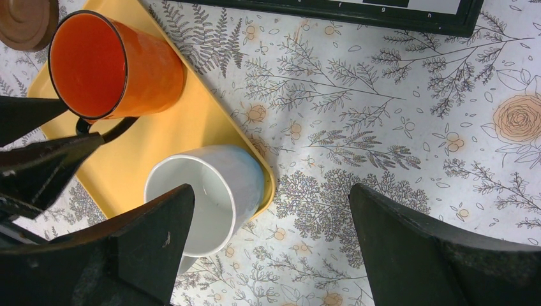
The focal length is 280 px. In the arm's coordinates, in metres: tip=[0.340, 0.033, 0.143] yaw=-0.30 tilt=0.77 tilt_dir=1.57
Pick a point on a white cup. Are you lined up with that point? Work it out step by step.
White cup: pixel (219, 168)
Going straight down, the gripper lands at: (311, 154)
Error right in the image ~ -0.058 m
Error up in the image ~ -0.001 m
Image right, in the arm's axes = (cos(yaw), sin(yaw)) = (cos(-0.30), sin(-0.30)) = (0.955, -0.296)
Image up, in the arm's axes = (-sin(yaw), cos(yaw)) = (0.296, 0.955)
Move = error right * image right + error up * image up = -0.058 * (0.955, -0.296) + (-0.001) * (0.296, 0.955) = (-0.056, 0.016) m
New position = tip + move = (0.340, 0.033) + (-0.056, 0.016) = (0.284, 0.049) m
Length of the move = sqrt((-0.056)**2 + 0.016**2) = 0.058 m
Lined up (within 0.02 m)? 0.058 >= 0.02, so no
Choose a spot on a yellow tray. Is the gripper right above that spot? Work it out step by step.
Yellow tray: pixel (194, 125)
Going straight down, the gripper lands at: (311, 154)
Error right in the image ~ -0.131 m
Error up in the image ~ 0.028 m
Image right, in the arm's axes = (cos(yaw), sin(yaw)) = (cos(-0.30), sin(-0.30)) = (0.955, -0.296)
Image up, in the arm's axes = (-sin(yaw), cos(yaw)) = (0.296, 0.955)
Move = error right * image right + error up * image up = -0.131 * (0.955, -0.296) + 0.028 * (0.296, 0.955) = (-0.117, 0.066) m
New position = tip + move = (0.340, 0.033) + (-0.117, 0.066) = (0.223, 0.099) m
Length of the move = sqrt((-0.117)**2 + 0.066**2) = 0.134 m
Lined up (within 0.02 m)? 0.134 >= 0.02, so no
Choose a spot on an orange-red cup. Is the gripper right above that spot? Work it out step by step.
Orange-red cup: pixel (117, 72)
Going straight down, the gripper lands at: (311, 154)
Error right in the image ~ -0.187 m
Error up in the image ~ 0.083 m
Image right, in the arm's axes = (cos(yaw), sin(yaw)) = (cos(-0.30), sin(-0.30)) = (0.955, -0.296)
Image up, in the arm's axes = (-sin(yaw), cos(yaw)) = (0.296, 0.955)
Move = error right * image right + error up * image up = -0.187 * (0.955, -0.296) + 0.083 * (0.296, 0.955) = (-0.154, 0.135) m
New position = tip + move = (0.340, 0.033) + (-0.154, 0.135) = (0.186, 0.168) m
Length of the move = sqrt((-0.154)**2 + 0.135**2) = 0.205 m
Lined up (within 0.02 m)? 0.205 >= 0.02, so no
